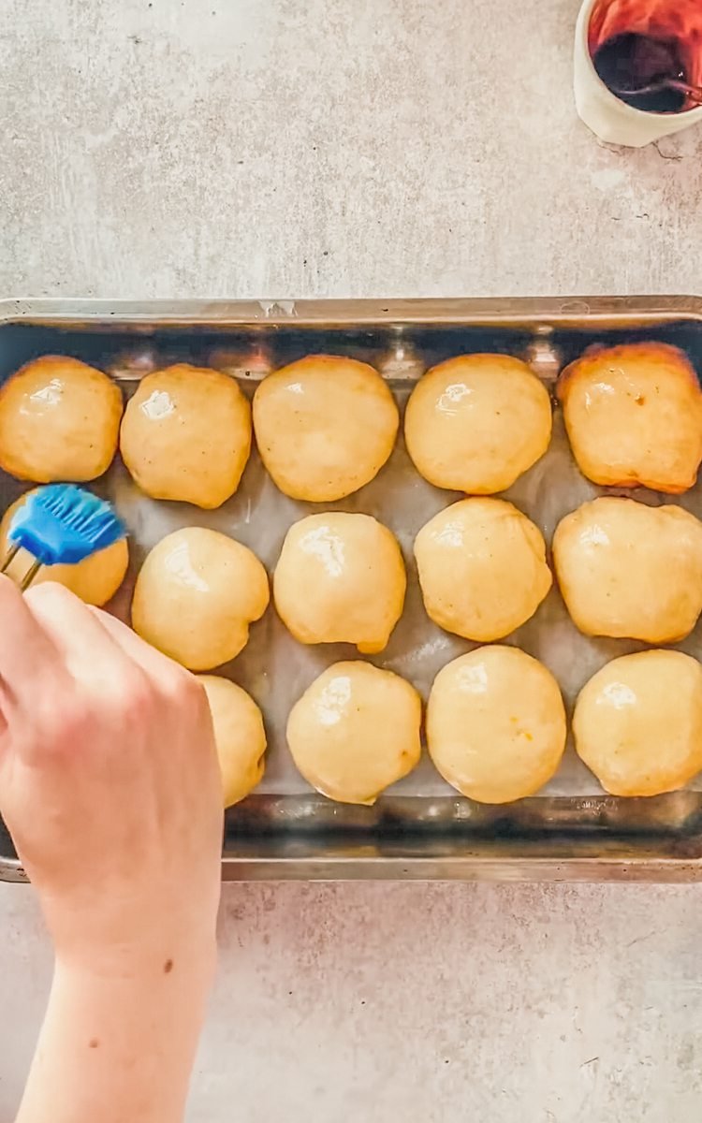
From the viewpoint of this shot, is the spot at (403, 183) under 19 inches away?
Answer:
no
Quick one: depth of the glazed bread roll near (495, 724)? Answer in a sentence.
Answer:
From where the picture was taken, the glazed bread roll near (495, 724) is about 27.5 inches away.
Looking at this photo, what's the depth of the pale unbaked roll near (355, 731)? Answer in a sentence.
Answer:
The camera sees the pale unbaked roll near (355, 731) at a depth of 27.6 inches.
Please tell me the depth of the brush bristle as seen from the camera. Answer in a sentence.
Answer:
The estimated depth of the brush bristle from the camera is 26.6 inches.
Is the spot at (521, 632) out past 70 inches from the camera?
Answer:
no
